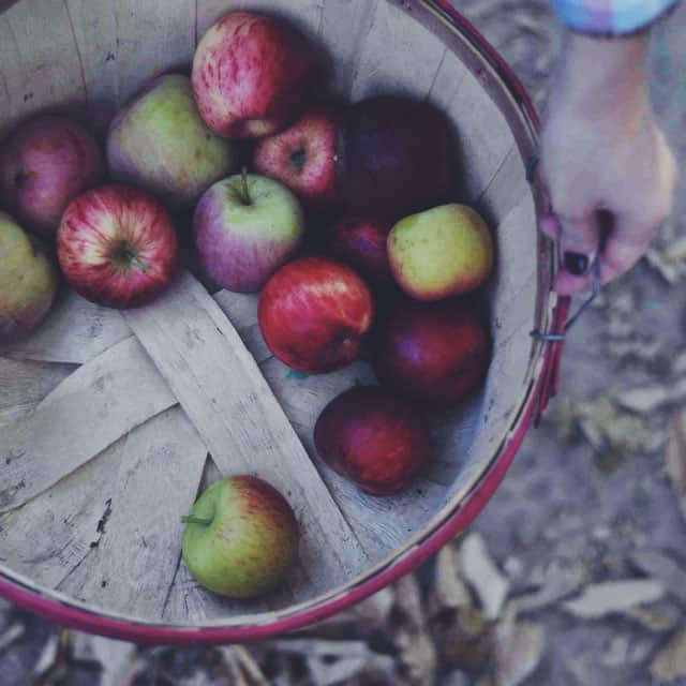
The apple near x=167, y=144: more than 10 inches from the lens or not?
Yes

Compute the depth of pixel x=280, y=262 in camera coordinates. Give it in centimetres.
It's 80.8 centimetres away.

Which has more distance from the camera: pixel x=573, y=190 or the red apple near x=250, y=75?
Looks like the red apple near x=250, y=75.

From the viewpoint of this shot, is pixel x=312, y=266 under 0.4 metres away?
No

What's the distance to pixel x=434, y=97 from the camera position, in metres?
Roughly 0.800 metres from the viewpoint.

